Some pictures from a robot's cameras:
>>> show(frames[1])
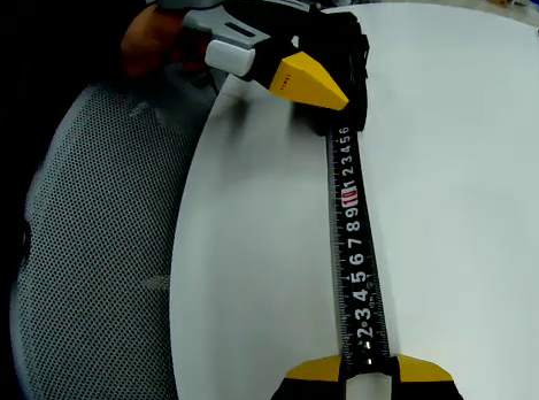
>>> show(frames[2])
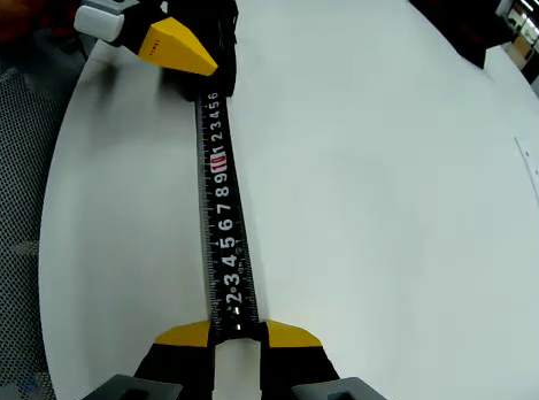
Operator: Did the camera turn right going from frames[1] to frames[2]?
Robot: Yes.
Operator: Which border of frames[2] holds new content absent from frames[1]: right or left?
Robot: Right.
